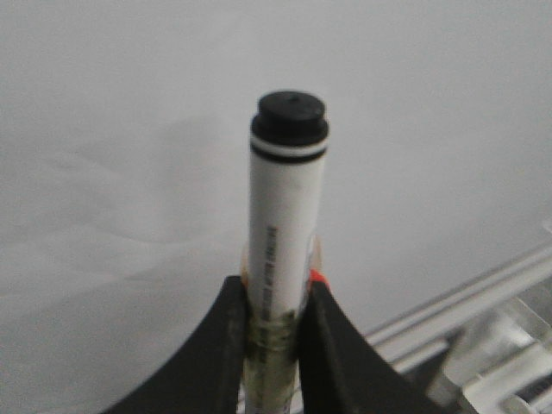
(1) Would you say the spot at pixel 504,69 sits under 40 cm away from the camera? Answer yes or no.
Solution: yes
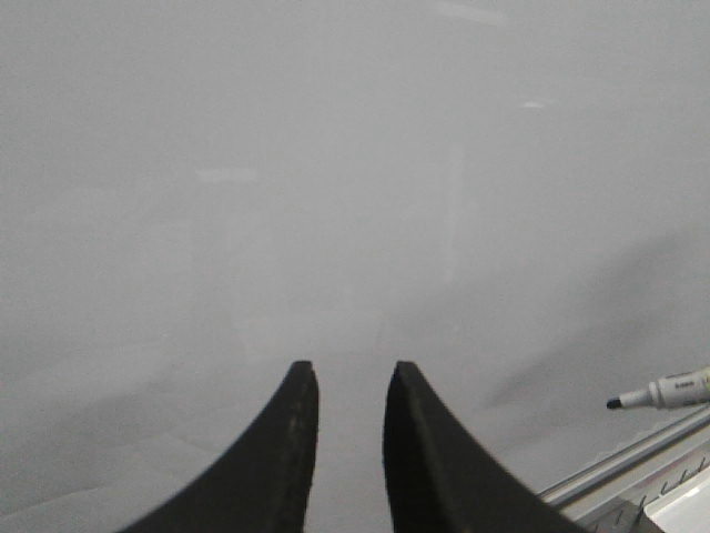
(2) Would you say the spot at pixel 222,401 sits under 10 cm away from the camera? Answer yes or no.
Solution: no
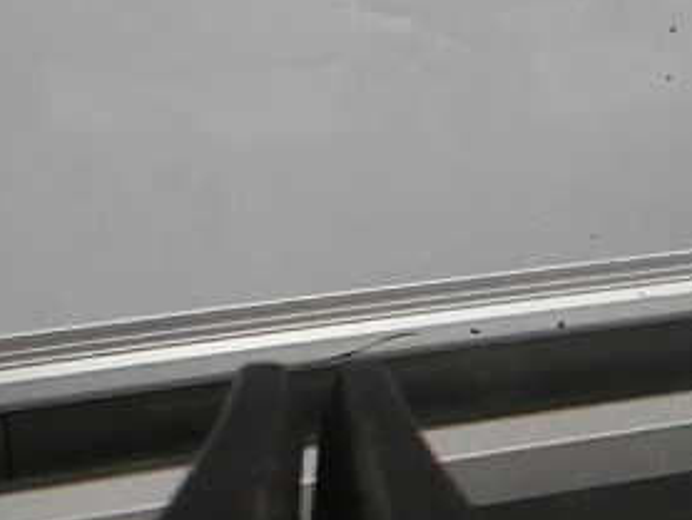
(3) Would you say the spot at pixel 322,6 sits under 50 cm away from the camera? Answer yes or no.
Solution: yes
